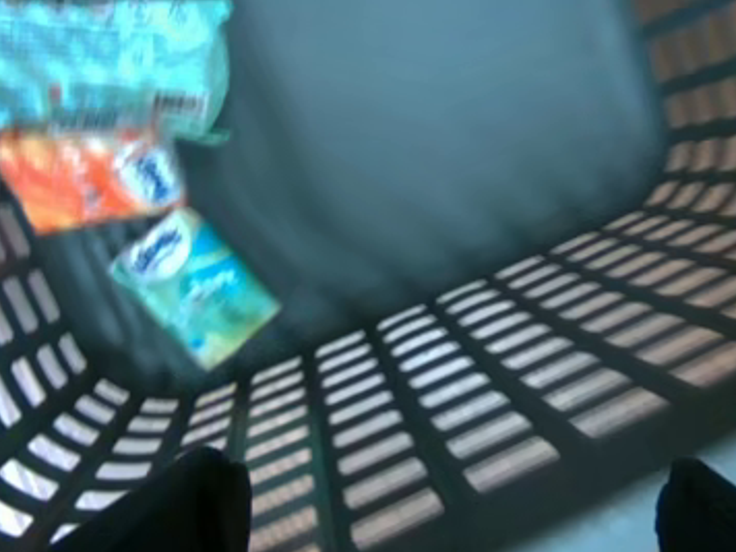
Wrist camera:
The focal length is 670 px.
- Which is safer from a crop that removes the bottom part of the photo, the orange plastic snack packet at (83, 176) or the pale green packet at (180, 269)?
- The orange plastic snack packet
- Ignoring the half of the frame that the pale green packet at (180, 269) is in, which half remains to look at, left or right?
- Right
